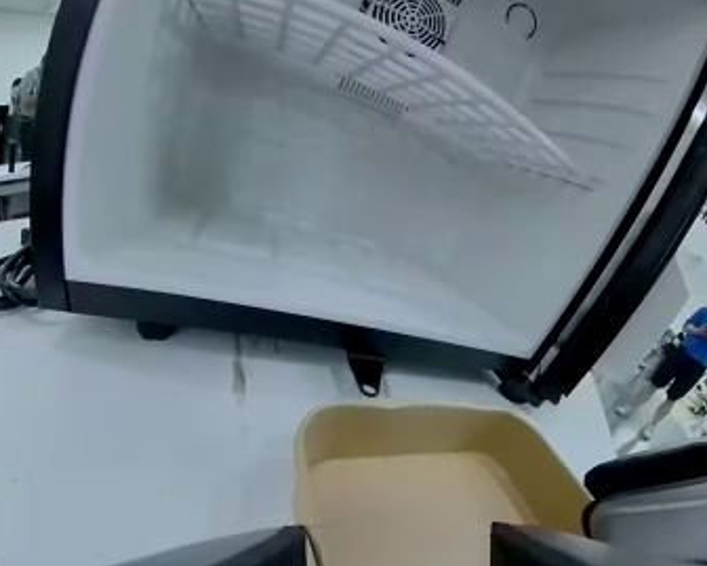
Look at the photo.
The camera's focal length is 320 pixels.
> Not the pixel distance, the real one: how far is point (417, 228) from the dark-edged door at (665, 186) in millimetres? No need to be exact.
281 mm
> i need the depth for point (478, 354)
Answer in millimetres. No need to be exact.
266 mm
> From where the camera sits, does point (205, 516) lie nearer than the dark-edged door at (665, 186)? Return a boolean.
true
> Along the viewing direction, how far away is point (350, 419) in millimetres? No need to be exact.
128 mm
